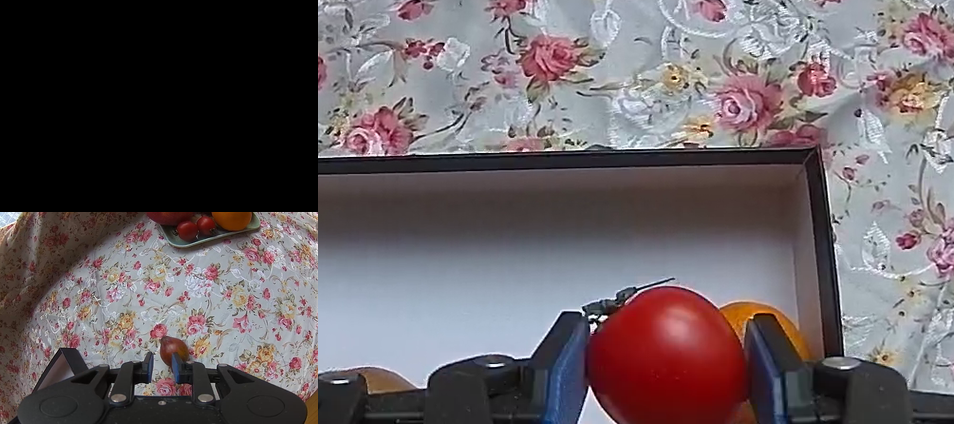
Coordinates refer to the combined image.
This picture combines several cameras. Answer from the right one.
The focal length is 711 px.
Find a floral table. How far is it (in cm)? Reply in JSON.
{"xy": [666, 1], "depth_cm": 28.8}
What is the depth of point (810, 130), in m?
0.266
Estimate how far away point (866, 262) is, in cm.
25.5
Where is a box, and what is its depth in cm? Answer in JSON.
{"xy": [439, 210], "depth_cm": 25.0}
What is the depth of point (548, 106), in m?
0.270
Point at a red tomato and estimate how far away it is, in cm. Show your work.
Location: (666, 367)
Endpoints: (606, 320), (738, 419)
Span in the image = sqrt((738 - 606)**2 + (419 - 320)**2) = 165 px
Actual span ~ 3.1 cm
Distance = focal length * actual span / span in the image = 711 * 3.1 / 165 = 13.4 cm
